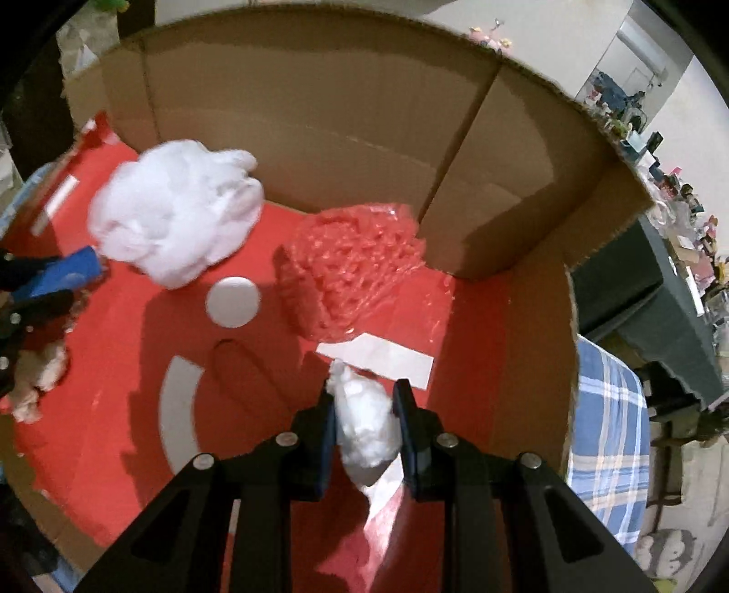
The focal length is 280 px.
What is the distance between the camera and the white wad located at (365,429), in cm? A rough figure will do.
~9 cm.
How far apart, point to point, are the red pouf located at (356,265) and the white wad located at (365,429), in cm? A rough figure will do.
~7 cm.
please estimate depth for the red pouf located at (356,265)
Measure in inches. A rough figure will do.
~5 in.
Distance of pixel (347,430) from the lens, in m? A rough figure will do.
~0.09 m.
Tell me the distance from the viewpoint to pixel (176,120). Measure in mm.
~123 mm.
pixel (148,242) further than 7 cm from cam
Yes.
